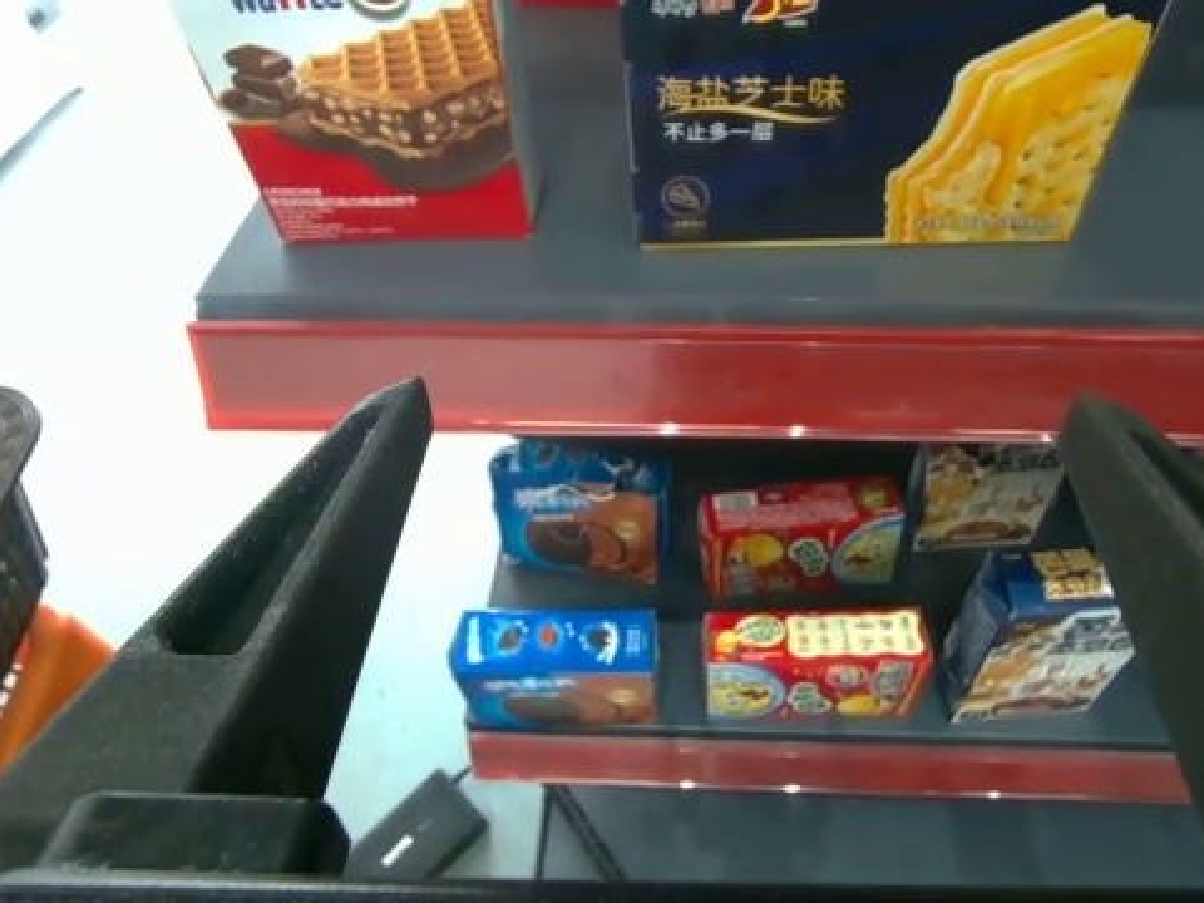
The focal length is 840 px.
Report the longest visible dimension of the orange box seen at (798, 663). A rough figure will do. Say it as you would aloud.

one hundred forty-eight millimetres

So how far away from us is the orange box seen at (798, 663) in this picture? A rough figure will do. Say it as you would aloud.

five hundred fifty-two millimetres

